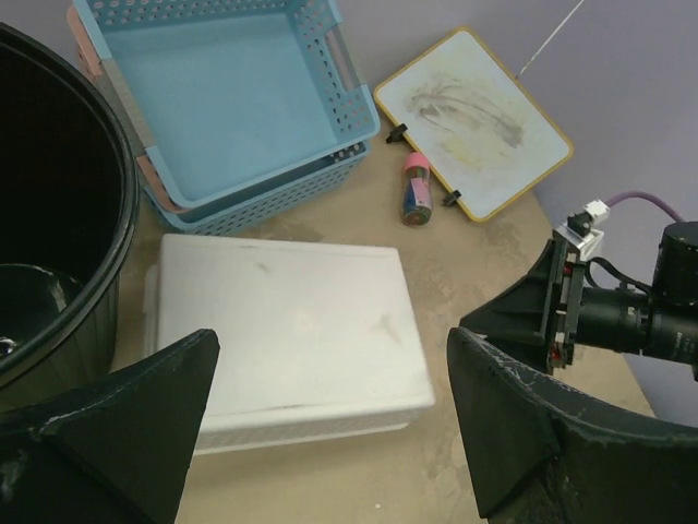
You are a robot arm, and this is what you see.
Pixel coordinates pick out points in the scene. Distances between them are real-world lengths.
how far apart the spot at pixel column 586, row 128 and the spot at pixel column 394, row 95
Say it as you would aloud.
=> thirty-seven centimetres
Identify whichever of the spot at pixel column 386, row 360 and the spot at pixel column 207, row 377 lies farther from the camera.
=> the spot at pixel column 386, row 360
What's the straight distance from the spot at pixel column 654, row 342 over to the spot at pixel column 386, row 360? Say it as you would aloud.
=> twenty-four centimetres
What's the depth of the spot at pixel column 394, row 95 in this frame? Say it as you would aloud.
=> seventy-three centimetres
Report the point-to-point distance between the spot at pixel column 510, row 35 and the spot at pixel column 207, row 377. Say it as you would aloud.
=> eighty-seven centimetres
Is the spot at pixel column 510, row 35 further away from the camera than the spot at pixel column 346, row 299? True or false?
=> true
